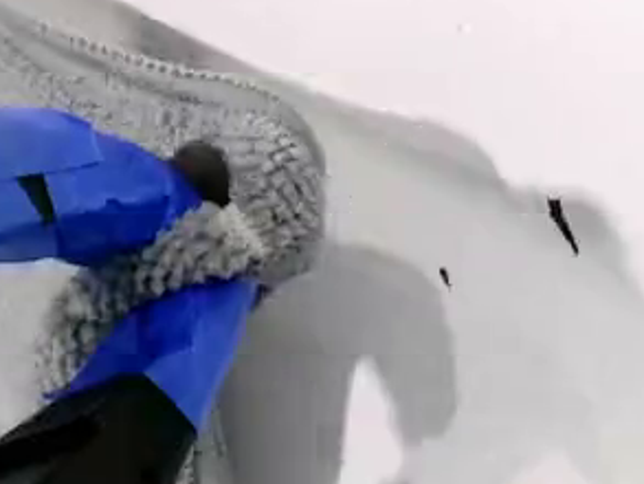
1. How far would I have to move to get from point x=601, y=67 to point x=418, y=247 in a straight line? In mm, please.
Roughly 44mm in a straight line.
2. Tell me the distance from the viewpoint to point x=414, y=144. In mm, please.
158mm, roughly.
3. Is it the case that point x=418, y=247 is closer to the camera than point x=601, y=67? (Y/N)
N.
